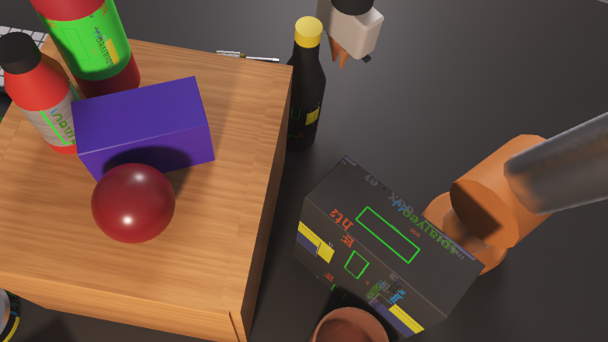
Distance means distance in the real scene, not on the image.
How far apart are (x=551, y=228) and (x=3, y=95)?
837 mm

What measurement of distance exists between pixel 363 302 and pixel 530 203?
0.215 metres

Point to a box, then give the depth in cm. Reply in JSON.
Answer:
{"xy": [381, 253], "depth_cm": 44.0}

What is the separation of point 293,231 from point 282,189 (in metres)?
0.065

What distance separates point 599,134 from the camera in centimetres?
37.5

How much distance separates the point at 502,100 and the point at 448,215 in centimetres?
27.2

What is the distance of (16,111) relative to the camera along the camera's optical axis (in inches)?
17.84

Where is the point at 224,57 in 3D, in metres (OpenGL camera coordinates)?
(-0.085, 0.122, -0.503)

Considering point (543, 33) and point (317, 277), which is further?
point (543, 33)

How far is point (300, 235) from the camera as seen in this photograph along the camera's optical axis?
1.809 ft

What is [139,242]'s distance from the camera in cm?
37.6

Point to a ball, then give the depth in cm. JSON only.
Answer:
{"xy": [133, 203], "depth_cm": 35.5}

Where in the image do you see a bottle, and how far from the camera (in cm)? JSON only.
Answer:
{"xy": [38, 88], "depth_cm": 35.8}

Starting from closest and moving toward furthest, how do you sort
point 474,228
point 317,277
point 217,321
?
point 217,321 → point 474,228 → point 317,277

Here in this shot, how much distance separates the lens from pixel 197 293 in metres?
0.391

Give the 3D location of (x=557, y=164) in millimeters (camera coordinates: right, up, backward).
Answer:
(218, 6, -415)

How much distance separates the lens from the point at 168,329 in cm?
55.0

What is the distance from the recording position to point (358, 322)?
0.583 m

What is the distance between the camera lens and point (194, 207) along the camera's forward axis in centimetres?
42.4
